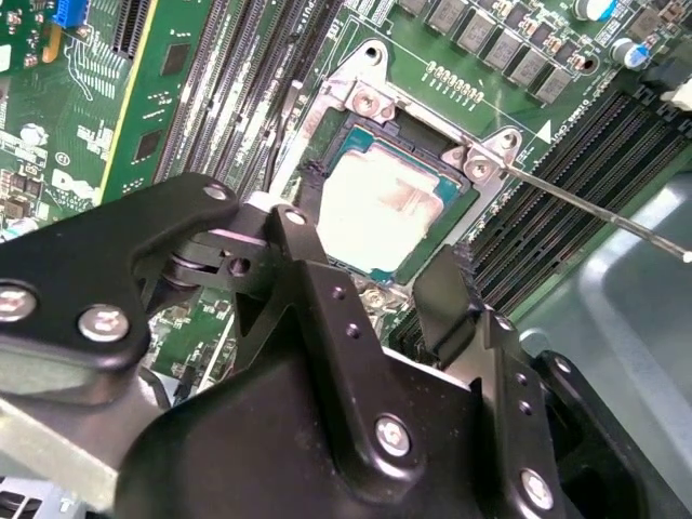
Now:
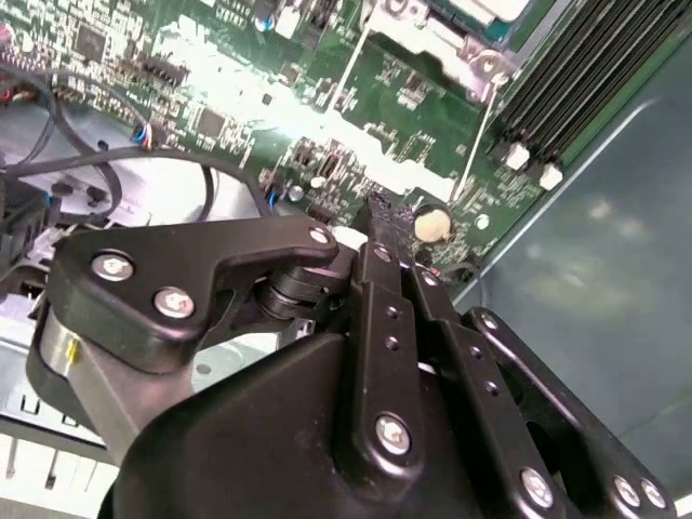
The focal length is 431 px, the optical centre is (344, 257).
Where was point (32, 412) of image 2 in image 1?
out of view
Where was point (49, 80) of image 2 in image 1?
out of view
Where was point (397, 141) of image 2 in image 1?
hidden
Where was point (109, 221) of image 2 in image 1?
hidden
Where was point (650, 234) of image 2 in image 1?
hidden
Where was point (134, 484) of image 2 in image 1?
on the gripper
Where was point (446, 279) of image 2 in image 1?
hidden
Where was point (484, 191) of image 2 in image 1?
hidden
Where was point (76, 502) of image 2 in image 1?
out of view
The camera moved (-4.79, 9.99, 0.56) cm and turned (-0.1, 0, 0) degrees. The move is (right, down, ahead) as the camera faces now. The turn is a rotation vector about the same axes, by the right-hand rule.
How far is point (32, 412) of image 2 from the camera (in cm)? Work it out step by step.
In image 1: out of view, so can't triangulate
Depth ≈ 20.4 cm
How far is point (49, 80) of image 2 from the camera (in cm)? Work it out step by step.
In image 1: out of view, so can't triangulate
Depth ≈ 19.4 cm
